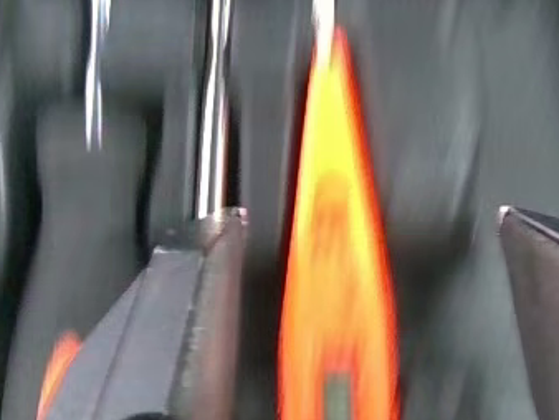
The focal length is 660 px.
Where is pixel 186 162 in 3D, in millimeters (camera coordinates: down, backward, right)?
(-8, -118, -17)

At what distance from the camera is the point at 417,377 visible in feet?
0.355

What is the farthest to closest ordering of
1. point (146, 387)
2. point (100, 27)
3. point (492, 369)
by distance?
1. point (100, 27)
2. point (492, 369)
3. point (146, 387)

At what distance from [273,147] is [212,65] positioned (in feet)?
0.069

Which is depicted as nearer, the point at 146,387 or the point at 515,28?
the point at 146,387

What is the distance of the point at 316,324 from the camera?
0.099 m

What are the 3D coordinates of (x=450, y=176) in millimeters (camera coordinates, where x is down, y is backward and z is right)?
(-6, -116, 31)

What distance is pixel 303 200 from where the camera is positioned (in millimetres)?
110

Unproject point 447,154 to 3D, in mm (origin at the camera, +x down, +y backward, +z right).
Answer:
(-10, -117, 30)

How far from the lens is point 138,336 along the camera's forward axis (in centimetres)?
7.0

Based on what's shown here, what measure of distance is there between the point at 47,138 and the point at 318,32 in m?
0.054

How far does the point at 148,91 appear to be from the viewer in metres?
0.123

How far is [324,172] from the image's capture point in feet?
0.361

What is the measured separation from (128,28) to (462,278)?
0.079 m

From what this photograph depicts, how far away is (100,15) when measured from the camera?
0.431 ft

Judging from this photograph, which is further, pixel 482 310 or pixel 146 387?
pixel 482 310

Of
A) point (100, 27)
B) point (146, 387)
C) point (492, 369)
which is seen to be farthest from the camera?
point (100, 27)

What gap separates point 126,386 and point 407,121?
7.4cm

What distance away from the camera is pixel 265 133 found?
0.118m

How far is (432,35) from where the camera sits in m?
0.126

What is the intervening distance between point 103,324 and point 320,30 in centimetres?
7.6

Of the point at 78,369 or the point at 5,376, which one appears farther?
the point at 5,376
